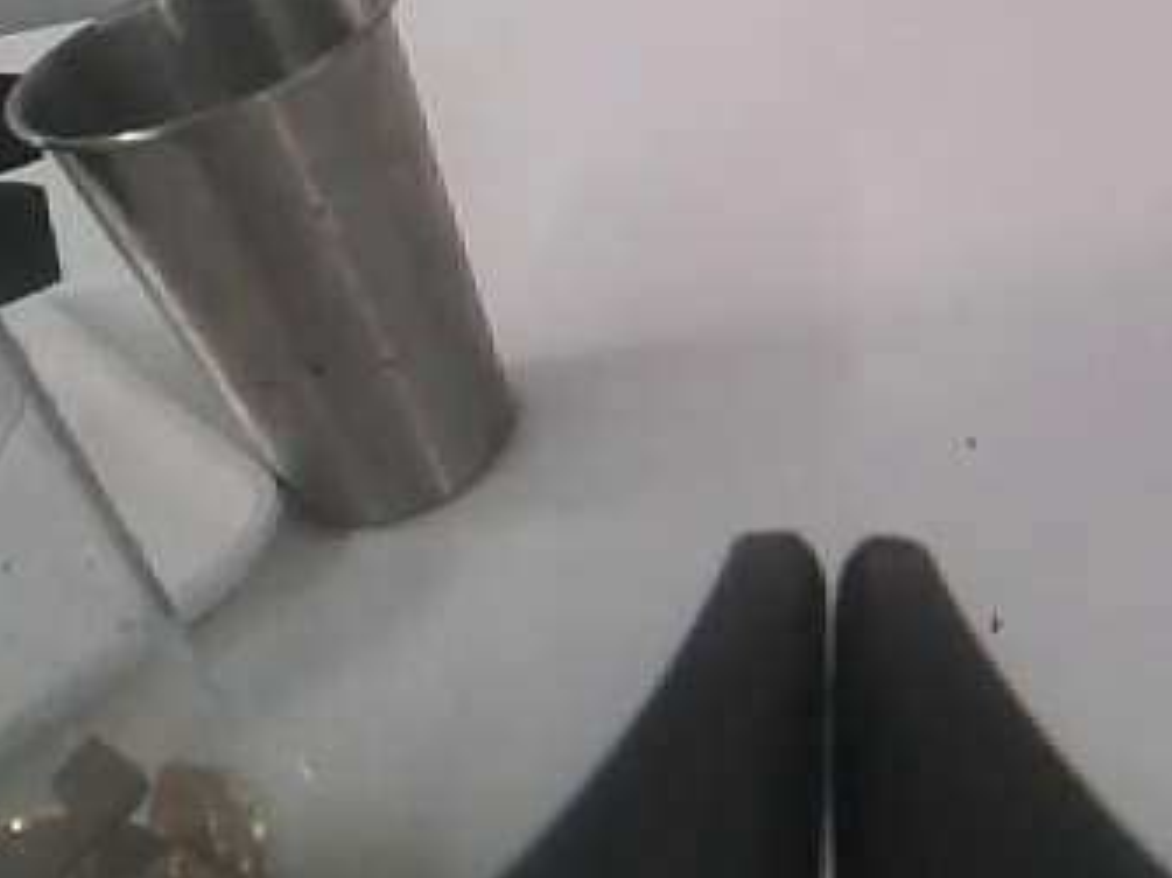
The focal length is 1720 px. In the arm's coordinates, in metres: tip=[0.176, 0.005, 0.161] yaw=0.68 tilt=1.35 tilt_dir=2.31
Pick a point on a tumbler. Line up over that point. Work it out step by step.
Tumbler: pixel (288, 236)
Going straight down, the gripper lands: below the picture
Error right in the picture: about -0.148 m
Error up in the picture: about 0.257 m
Picture right, in the arm's axes = (cos(yaw), sin(yaw)) = (cos(0.68), sin(0.68)) = (0.778, 0.629)
Picture up, in the arm's axes = (-sin(yaw), cos(yaw)) = (-0.629, 0.778)
Move = error right * picture right + error up * picture up = -0.148 * (0.778, 0.629) + 0.257 * (-0.629, 0.778) = (-0.277, 0.107) m
Goal = tip + move = (0.176, 0.005) + (-0.277, 0.107) = (-0.101, 0.112) m
Distance to move = sqrt((-0.277)^2 + 0.107^2) = 0.297 m
Already lined up (within 0.02 m)? 0.297 >= 0.02, so no
